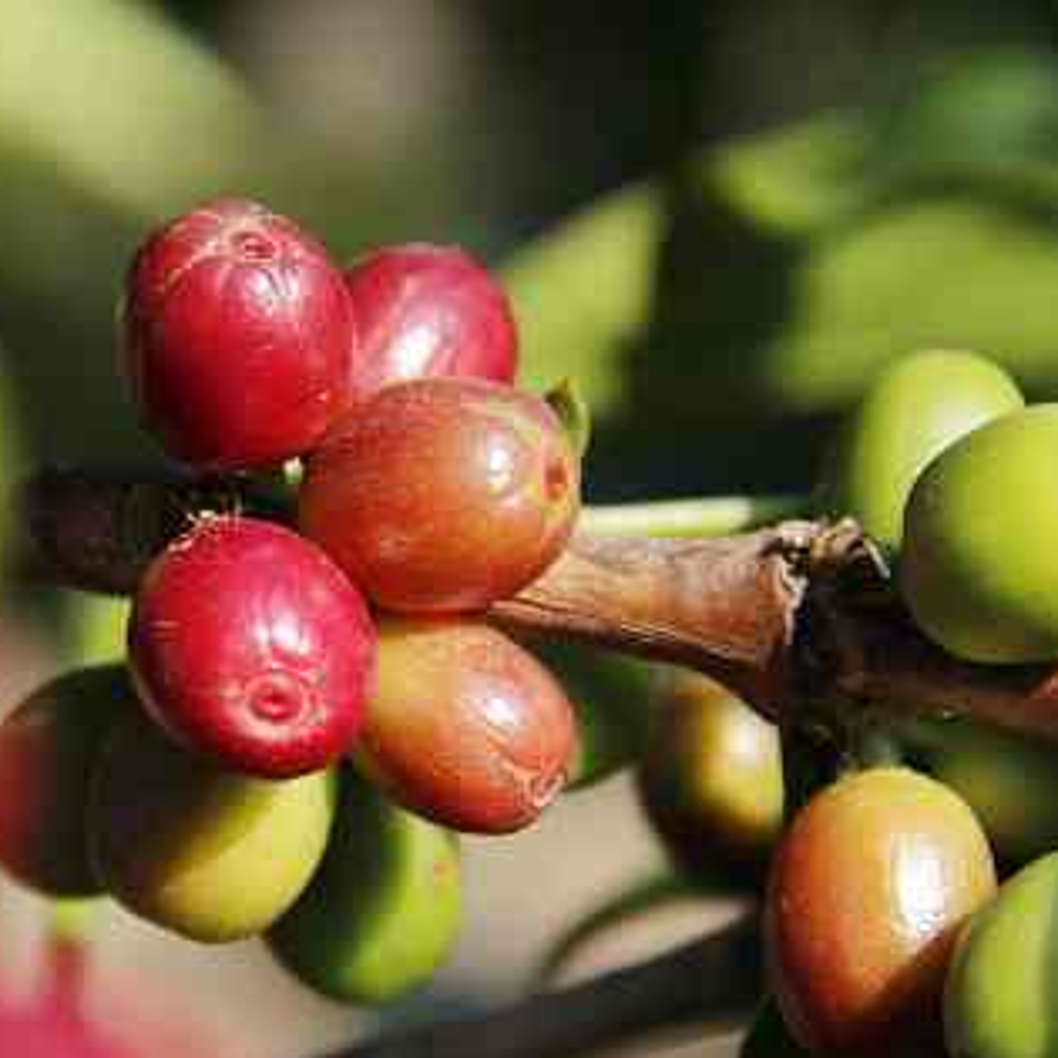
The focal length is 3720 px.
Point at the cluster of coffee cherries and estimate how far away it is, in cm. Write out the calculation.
Pixel: (314, 616)
Endpoints: (253, 932), (374, 253)
Size in pixels = √((374 - 253)² + (932 - 253)²) = 690 px
Real size ≈ 3.5 cm
Distance from the camera = focal length · real size / size in pixels = 3720 · 3.5 / 690 = 18.9 cm
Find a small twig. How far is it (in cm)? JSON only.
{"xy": [485, 1052], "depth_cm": 23.6}
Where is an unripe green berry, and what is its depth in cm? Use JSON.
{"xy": [1036, 535], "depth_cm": 18.5}
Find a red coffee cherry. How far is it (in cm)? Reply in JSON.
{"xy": [874, 915], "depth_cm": 19.0}
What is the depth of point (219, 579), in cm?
17.9
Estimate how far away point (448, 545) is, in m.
0.184
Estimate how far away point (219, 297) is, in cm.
18.2
